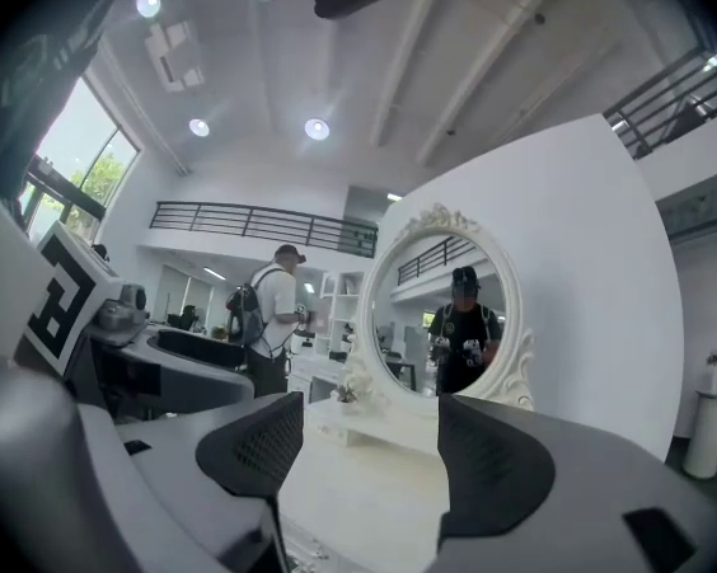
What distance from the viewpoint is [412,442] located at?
1.331 feet

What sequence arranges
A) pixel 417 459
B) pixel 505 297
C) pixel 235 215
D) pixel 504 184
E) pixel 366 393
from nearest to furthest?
pixel 417 459 → pixel 505 297 → pixel 366 393 → pixel 504 184 → pixel 235 215

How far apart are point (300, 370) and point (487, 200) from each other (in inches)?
95.35

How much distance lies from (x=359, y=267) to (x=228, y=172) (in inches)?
153.45

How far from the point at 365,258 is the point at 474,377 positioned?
375.4 cm

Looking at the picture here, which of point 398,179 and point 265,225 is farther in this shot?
point 398,179

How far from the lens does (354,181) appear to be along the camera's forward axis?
4378mm

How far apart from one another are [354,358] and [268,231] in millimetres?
3926

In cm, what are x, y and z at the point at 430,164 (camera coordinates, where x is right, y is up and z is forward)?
(189.6, 338.0, 453.2)

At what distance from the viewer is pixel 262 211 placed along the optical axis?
12.604ft

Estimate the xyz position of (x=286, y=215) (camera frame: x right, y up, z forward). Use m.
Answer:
(-1.573, 1.549, 3.962)

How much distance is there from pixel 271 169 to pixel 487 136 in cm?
521.9

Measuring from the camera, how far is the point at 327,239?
408.4 centimetres

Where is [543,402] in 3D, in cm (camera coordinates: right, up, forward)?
(65.1, -41.0, 42.8)

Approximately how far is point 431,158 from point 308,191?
3.30 metres

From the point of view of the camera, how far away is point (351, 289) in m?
2.45

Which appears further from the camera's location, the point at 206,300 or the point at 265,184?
the point at 206,300

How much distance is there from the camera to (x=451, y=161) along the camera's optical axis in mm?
4297

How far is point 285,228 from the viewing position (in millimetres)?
3912

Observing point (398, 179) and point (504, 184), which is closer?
point (504, 184)

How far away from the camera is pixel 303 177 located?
418.7 centimetres

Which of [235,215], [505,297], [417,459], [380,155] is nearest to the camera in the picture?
[417,459]

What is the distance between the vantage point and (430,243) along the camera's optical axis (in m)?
0.68
